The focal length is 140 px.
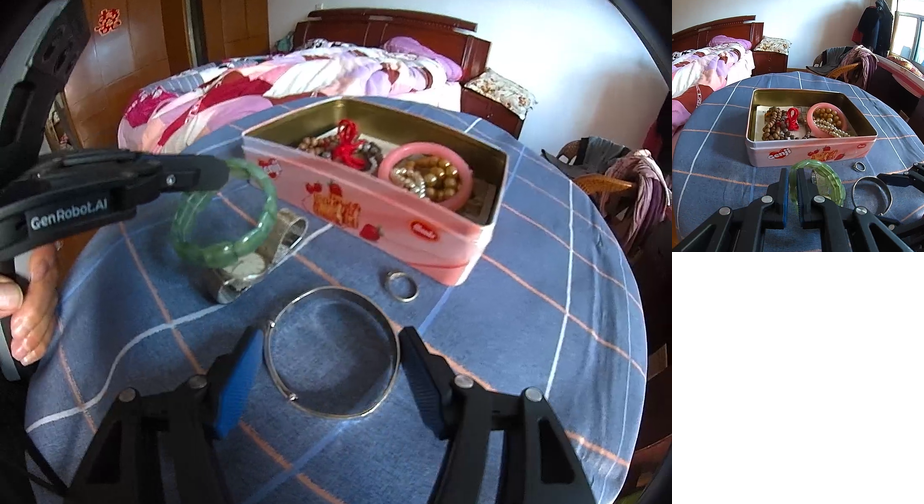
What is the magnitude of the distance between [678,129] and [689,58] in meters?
1.056

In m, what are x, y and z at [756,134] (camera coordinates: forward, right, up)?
(0.215, -0.068, -0.013)

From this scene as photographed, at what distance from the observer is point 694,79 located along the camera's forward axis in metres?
0.547

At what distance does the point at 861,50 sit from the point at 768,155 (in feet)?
3.973

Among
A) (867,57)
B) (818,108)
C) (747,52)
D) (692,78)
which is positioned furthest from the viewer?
(747,52)

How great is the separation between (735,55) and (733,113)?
1.171 meters

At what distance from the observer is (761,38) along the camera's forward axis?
68.08 inches

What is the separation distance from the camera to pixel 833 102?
0.309 metres

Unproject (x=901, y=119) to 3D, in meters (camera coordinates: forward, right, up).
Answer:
(0.339, 0.323, 0.026)

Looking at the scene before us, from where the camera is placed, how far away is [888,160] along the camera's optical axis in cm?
21.1

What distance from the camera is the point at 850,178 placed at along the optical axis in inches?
6.96

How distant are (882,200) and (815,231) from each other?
0.109 meters

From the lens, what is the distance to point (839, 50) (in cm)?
131.2

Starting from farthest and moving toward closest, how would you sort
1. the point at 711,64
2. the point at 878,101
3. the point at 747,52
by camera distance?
the point at 747,52 > the point at 711,64 > the point at 878,101

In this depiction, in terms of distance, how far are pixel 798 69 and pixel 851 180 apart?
2479 millimetres

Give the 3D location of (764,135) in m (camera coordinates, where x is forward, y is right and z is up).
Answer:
(0.203, -0.050, -0.014)

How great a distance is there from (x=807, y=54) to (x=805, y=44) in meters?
0.200

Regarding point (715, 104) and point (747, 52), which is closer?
point (715, 104)

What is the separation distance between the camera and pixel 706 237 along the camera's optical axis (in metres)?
0.038

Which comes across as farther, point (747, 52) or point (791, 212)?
point (747, 52)

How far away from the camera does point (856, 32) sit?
1.707 metres

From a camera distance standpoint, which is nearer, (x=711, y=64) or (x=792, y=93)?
(x=792, y=93)

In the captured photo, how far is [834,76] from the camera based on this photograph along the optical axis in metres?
1.087
